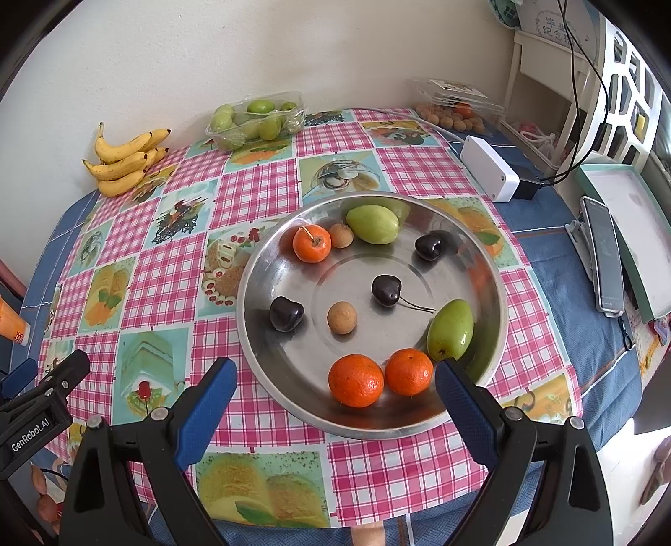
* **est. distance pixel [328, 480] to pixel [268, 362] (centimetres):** 10.5
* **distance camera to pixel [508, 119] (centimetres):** 41.9
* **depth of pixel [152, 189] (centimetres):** 36.8
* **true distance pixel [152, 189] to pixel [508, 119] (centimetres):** 80.4
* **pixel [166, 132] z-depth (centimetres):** 39.7
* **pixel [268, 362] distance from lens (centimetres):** 18.9
